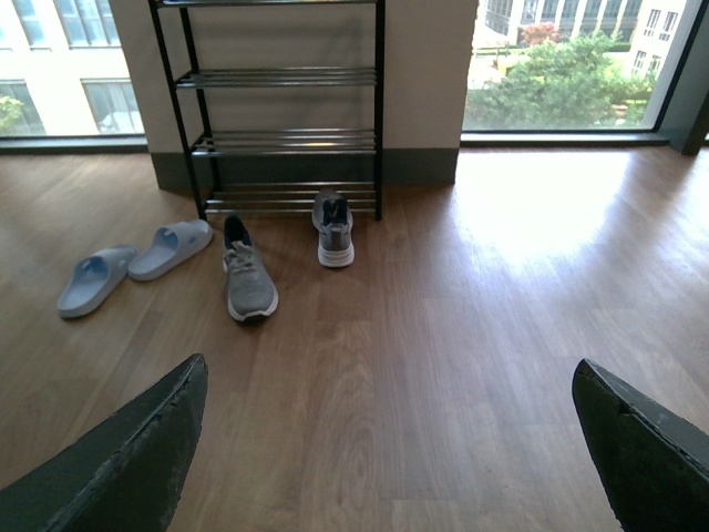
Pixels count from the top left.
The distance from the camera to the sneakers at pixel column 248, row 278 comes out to 94.4 cm.
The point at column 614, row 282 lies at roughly 100.1 cm from the camera.
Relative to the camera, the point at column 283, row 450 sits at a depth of 67.5 cm.
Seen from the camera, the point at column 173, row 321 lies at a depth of 91.6 cm.
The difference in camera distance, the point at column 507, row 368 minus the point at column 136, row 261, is -26.7 cm.
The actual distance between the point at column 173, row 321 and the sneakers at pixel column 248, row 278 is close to 17.8 cm.
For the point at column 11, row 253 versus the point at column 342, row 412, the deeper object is the point at column 11, row 253.
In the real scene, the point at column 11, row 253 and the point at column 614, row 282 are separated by 150.2 cm, point to point.
